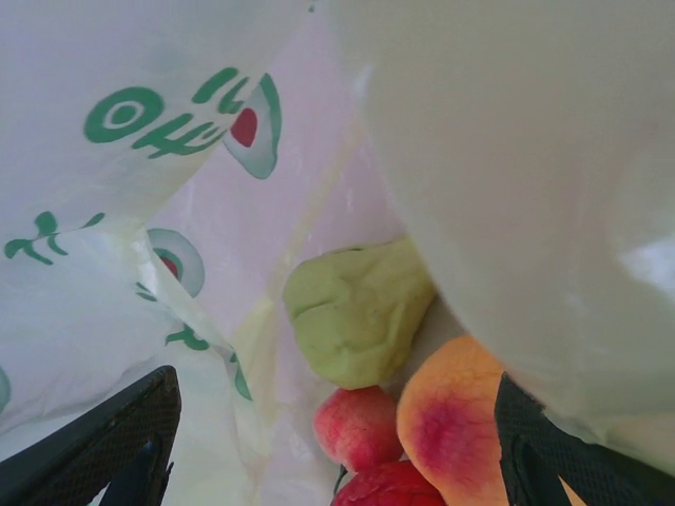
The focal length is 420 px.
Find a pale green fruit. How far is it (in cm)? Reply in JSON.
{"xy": [358, 312], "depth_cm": 17.6}
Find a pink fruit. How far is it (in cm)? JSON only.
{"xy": [355, 426], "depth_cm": 17.7}
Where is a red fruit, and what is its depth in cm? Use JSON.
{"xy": [390, 491], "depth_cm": 14.7}
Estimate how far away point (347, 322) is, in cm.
17.6
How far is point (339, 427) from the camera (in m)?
0.180
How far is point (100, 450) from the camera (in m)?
0.063
